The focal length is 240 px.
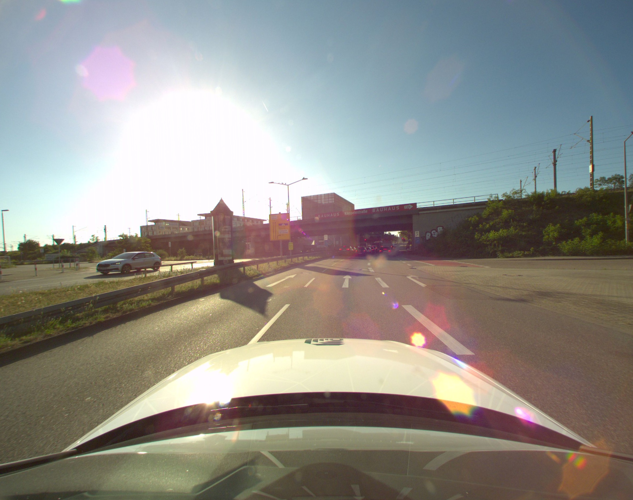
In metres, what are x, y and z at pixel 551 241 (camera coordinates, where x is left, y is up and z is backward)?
(-20.81, 0.62, -21.37)

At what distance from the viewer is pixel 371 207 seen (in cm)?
3963

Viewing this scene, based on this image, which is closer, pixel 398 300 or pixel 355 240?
pixel 398 300

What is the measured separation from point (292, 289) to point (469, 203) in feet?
109

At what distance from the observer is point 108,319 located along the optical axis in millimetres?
4814

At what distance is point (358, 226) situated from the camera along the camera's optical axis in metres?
42.8

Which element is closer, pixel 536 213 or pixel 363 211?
pixel 536 213

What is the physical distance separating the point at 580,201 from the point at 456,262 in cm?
1847

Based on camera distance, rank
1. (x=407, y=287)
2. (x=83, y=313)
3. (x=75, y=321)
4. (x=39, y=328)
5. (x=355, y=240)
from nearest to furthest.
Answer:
(x=39, y=328) → (x=75, y=321) → (x=83, y=313) → (x=407, y=287) → (x=355, y=240)

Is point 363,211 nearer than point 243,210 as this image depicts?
Yes

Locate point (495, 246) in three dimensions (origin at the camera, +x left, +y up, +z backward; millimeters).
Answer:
(-17088, 171, -23181)

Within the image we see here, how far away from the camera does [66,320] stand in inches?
181

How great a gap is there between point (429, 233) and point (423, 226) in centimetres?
131

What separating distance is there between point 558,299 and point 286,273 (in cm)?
1223

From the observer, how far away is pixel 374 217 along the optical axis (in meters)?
41.5

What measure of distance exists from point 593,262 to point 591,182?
19.4 metres

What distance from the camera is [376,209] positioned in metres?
39.2

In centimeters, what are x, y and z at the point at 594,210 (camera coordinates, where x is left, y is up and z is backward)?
(-2750, 380, -2380)

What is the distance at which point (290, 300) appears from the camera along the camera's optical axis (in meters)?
6.97

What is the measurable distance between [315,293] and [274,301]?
5.72 ft

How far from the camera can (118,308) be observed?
5.49 metres

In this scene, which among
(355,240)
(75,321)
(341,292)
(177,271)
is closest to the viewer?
(75,321)

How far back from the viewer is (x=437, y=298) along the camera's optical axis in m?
6.97
